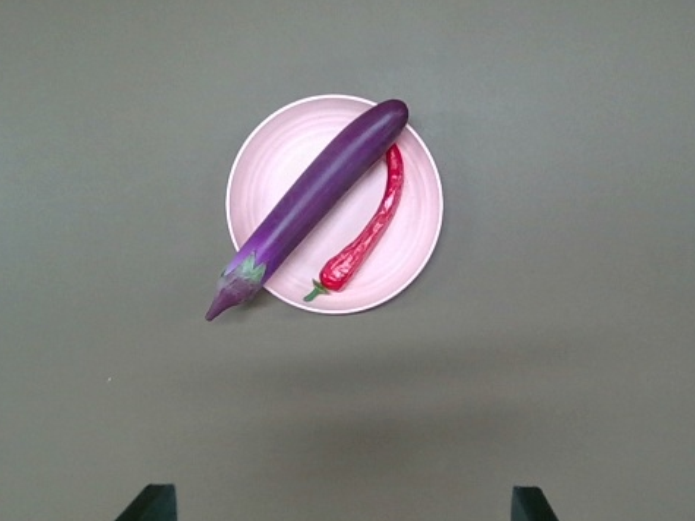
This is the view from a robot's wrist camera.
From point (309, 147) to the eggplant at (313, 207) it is 3.4 inches.
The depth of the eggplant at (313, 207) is 18.7 inches.
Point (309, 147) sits 21.1 inches from the camera.
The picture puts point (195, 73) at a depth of 21.4 inches.
